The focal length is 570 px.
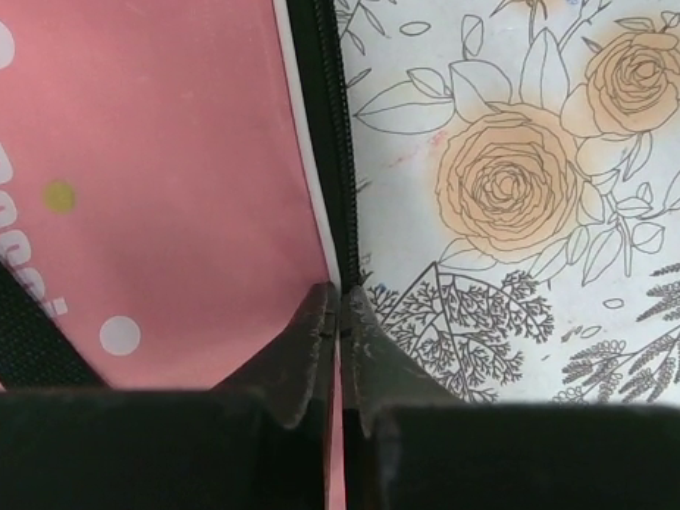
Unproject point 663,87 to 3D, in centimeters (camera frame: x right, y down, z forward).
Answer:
(8.4, -4.3, 14.4)

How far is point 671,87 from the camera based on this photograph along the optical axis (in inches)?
5.68

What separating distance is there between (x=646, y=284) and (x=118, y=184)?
5.66 inches

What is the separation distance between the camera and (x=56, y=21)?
13.0 cm

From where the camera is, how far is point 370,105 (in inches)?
5.79

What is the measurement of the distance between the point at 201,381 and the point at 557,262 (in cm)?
10.2

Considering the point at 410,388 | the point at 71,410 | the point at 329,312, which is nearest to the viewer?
the point at 71,410

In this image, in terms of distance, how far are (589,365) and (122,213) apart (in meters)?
0.14

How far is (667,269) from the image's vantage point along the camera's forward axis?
0.16 metres

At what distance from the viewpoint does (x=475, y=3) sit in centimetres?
14.0

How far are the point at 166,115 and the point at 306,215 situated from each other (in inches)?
1.63

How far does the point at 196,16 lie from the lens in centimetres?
13.0

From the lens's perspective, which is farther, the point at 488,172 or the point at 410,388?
the point at 488,172

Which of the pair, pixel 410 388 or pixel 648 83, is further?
pixel 648 83

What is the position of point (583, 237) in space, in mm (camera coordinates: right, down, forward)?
(67, -5, 155)

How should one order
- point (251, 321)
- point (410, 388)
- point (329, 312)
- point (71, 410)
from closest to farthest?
point (71, 410) → point (410, 388) → point (329, 312) → point (251, 321)

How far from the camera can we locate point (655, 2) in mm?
139

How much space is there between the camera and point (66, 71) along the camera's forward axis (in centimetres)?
13.3

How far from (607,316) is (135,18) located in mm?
146

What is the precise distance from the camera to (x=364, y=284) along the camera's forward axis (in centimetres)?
16.1

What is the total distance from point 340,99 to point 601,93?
0.223 feet

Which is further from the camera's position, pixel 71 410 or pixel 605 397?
pixel 605 397

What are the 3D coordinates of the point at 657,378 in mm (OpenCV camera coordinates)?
(92, 36, 166)
